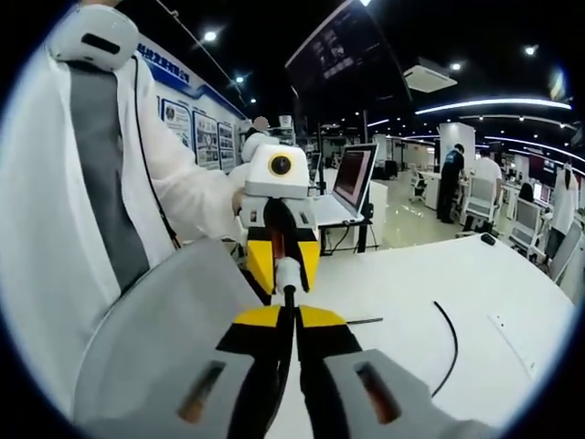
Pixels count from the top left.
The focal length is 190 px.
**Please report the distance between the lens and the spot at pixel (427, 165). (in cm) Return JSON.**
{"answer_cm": 444.7}

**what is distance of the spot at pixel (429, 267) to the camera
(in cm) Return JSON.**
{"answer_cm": 52.7}

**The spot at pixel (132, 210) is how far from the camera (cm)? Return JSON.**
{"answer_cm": 20.3}

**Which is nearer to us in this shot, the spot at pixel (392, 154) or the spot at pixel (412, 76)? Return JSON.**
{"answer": "spot at pixel (412, 76)"}

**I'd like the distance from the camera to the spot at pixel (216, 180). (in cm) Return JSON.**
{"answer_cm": 32.6}

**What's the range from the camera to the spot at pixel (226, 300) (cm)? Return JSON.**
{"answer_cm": 32.8}

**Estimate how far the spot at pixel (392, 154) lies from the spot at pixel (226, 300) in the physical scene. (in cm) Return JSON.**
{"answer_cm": 596.7}

